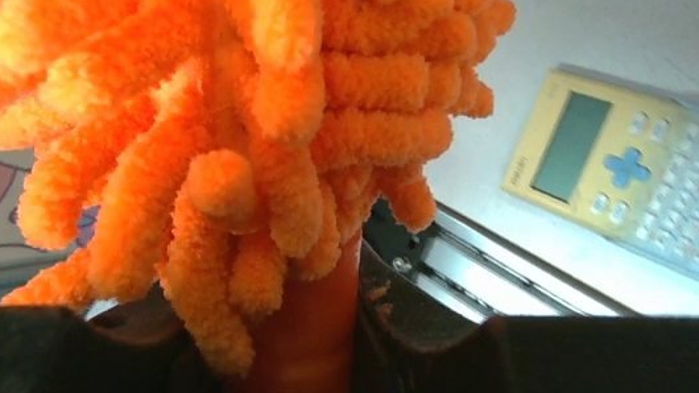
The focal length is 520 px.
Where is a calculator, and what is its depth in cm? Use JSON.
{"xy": [619, 156], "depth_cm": 27.7}
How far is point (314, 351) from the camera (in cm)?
8.6
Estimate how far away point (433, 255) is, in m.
0.369
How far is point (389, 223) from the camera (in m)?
0.377
